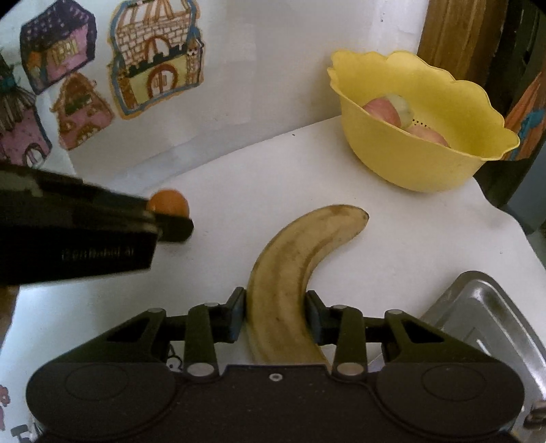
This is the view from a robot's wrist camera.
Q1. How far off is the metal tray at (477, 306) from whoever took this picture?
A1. 16.0 cm

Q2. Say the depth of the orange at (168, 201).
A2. 16.0 cm

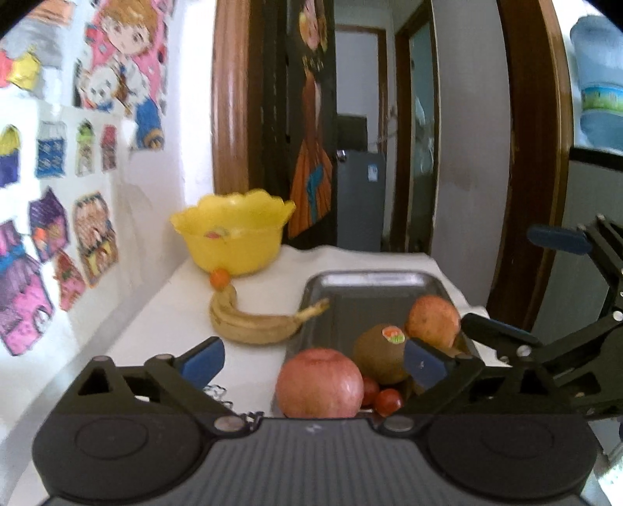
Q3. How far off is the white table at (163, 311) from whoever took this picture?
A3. 37.0 cm

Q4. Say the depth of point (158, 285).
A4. 44.2 cm

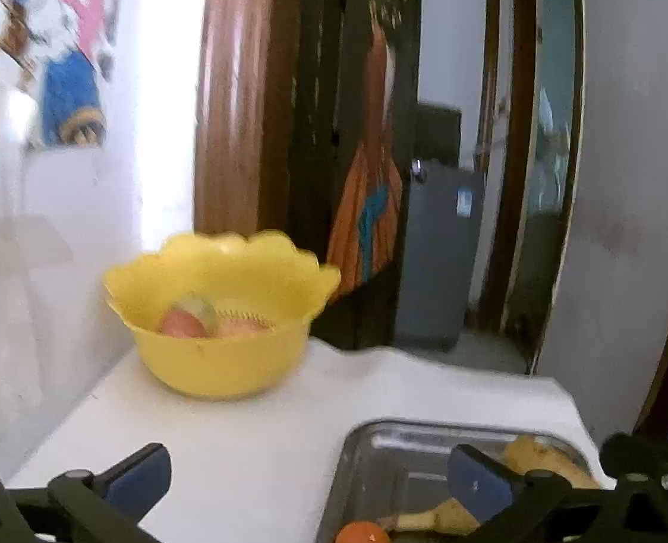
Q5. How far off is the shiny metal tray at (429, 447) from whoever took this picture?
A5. 33.5 cm

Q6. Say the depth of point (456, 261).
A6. 191.3 cm

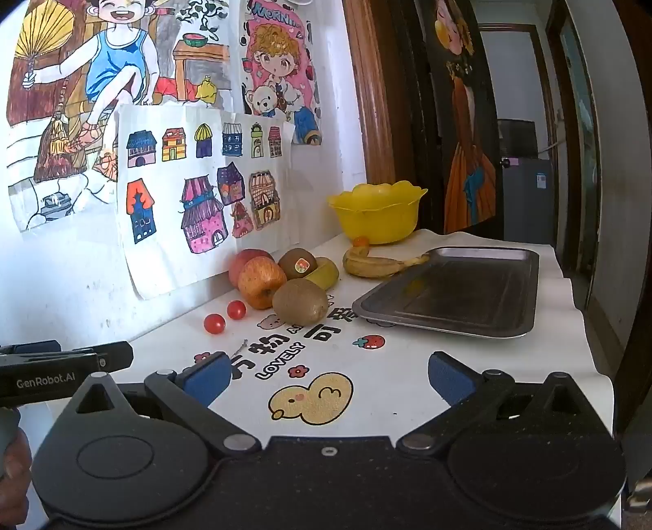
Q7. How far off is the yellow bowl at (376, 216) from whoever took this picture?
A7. 58.5 cm

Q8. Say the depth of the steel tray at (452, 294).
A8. 37.0 cm

